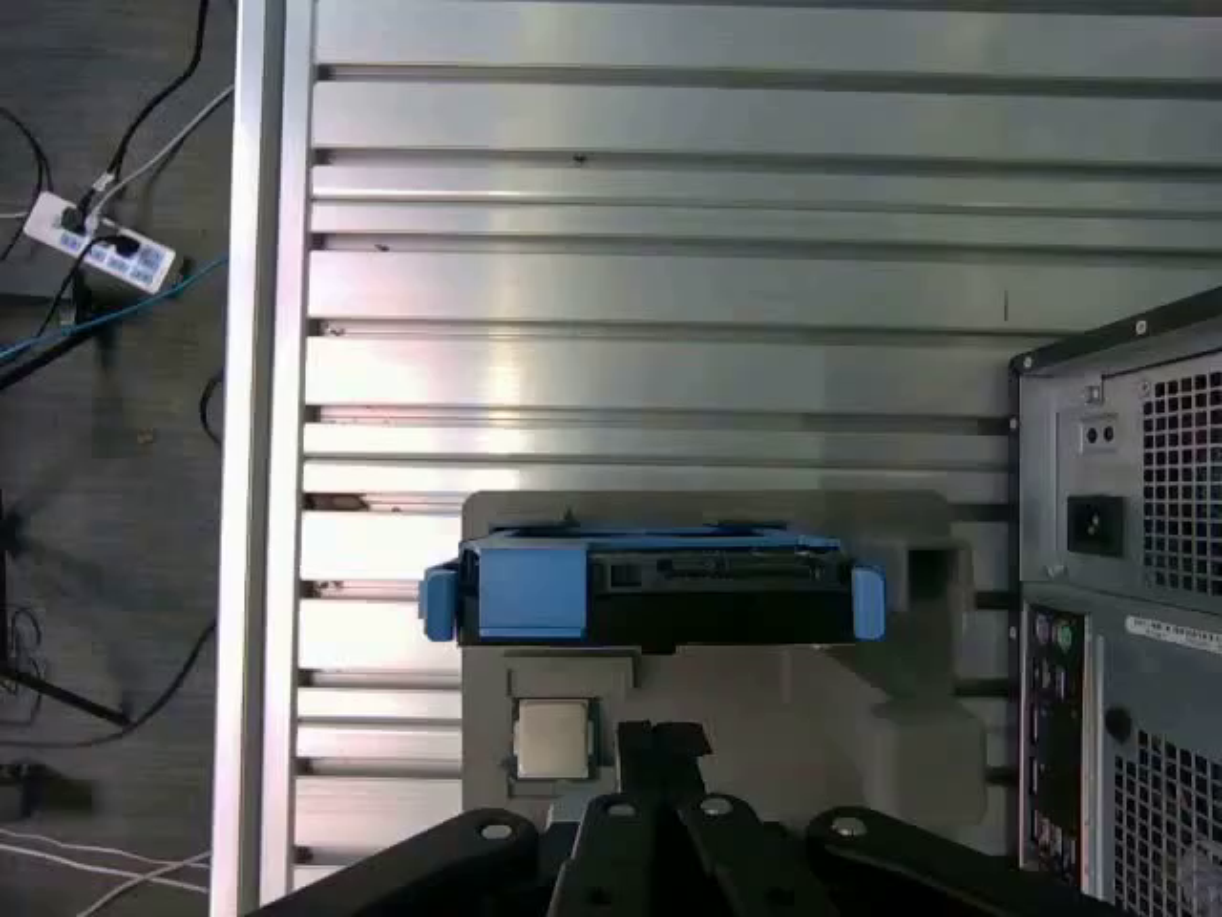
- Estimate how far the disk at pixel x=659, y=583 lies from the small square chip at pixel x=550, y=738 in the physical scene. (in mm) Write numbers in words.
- one hundred sixty-four millimetres
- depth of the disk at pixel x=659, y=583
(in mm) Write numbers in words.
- one hundred eighty-nine millimetres
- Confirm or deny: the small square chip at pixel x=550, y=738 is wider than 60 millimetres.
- no
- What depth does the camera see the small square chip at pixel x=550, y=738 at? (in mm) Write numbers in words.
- three hundred twenty-three millimetres
